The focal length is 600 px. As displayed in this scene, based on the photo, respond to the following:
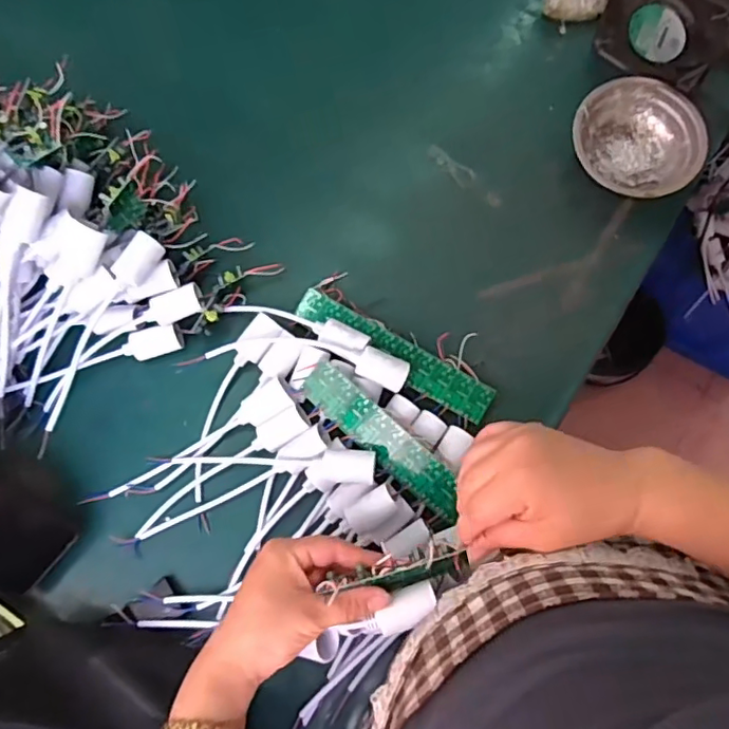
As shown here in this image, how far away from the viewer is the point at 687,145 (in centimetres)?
60.1

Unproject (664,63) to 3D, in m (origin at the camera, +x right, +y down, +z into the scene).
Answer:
(0.309, -0.309, 0.615)

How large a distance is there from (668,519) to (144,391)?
1.494ft

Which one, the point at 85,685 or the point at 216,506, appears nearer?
the point at 85,685

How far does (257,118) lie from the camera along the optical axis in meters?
0.715

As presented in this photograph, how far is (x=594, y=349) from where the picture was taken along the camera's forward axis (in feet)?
1.896

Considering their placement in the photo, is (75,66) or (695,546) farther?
(75,66)

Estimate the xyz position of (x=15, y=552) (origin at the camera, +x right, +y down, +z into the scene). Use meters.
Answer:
(-0.308, 0.166, 0.541)

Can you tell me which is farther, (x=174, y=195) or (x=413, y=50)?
(x=413, y=50)

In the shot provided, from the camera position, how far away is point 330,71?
2.461 feet

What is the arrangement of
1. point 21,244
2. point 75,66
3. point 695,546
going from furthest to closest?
1. point 75,66
2. point 21,244
3. point 695,546

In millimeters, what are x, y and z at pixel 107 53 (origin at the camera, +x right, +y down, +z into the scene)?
(-309, -375, 742)

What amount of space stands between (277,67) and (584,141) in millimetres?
385

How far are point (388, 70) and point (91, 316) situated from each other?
467 mm

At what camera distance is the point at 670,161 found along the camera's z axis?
61.1 cm

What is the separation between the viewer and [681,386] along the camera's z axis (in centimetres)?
129.9

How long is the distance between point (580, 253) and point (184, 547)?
1.550ft

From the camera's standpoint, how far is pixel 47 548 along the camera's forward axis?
56.9cm

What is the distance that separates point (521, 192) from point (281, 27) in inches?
15.05

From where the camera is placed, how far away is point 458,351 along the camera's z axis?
22.55 inches

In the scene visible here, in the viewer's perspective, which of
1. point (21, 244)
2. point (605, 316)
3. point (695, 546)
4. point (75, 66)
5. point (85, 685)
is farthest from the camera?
point (75, 66)

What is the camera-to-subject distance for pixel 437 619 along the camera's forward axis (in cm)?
37.0

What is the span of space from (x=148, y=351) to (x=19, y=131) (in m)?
0.205
